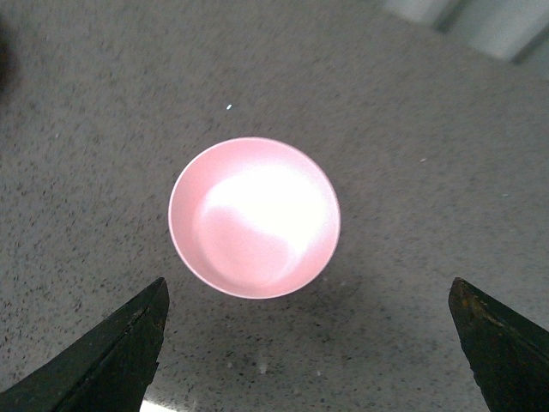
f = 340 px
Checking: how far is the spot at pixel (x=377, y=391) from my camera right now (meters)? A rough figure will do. 0.25 m from the camera.
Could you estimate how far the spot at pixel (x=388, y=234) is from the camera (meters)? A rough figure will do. Somewhere near 0.30 m.
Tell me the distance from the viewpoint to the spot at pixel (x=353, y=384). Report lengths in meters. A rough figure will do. That's 0.25 m.
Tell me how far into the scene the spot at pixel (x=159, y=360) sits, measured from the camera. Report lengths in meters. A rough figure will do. I'd say 0.24 m.
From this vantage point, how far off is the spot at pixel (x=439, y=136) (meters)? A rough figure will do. I'd estimate 0.36 m.
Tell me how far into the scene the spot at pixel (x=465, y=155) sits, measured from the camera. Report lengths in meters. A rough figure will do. Its depth is about 0.35 m.
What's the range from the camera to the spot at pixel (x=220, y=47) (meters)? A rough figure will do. Around 0.35 m.
